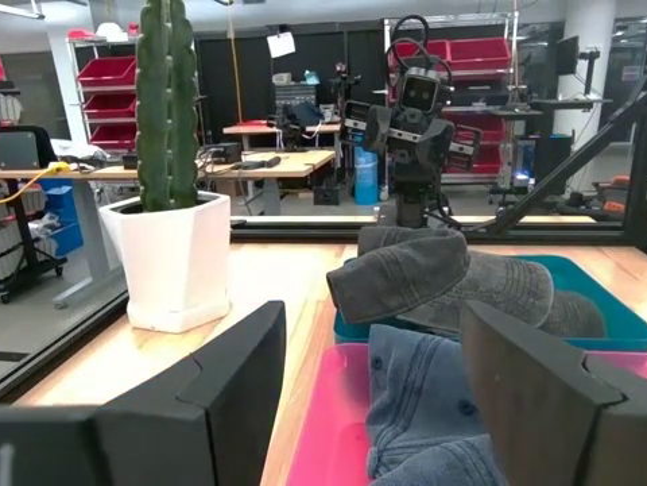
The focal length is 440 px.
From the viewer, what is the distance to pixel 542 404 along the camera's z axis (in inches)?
2.76

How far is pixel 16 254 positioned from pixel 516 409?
3105 mm

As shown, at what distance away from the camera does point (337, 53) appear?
3.908 meters

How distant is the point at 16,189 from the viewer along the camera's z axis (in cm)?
248.2

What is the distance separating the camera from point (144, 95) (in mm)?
459

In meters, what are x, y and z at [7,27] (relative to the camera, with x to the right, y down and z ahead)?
(-2.918, -1.987, 4.100)

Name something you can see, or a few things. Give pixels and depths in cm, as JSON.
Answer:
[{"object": "denim hat", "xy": [421, 407], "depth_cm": 27.4}]

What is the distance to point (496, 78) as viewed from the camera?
3.712 m

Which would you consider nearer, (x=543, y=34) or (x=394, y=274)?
(x=394, y=274)

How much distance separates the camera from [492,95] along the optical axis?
3.734 meters

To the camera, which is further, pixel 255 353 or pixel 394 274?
pixel 394 274

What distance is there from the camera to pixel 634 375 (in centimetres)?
6.5

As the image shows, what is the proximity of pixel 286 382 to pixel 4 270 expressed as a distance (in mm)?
2732

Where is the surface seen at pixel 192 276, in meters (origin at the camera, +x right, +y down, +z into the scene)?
(-0.150, 0.038, 0.503)

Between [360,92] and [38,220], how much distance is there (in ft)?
8.980

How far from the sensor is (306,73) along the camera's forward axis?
12.970 ft

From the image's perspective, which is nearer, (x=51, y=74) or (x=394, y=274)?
(x=394, y=274)

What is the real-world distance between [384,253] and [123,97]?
14.447 ft
